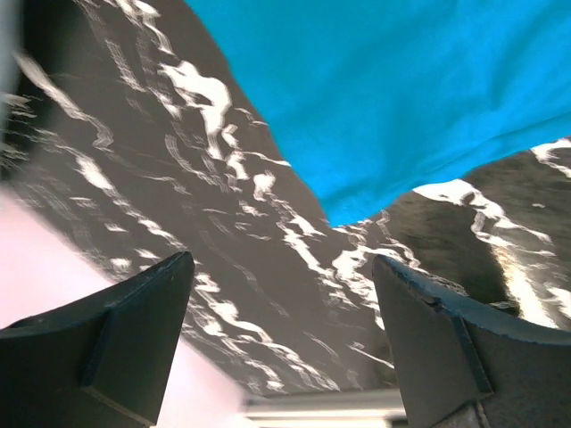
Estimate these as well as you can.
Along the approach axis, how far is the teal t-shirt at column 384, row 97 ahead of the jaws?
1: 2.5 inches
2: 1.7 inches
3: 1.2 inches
1
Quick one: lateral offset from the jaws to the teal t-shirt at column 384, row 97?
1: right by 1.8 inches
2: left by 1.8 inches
1
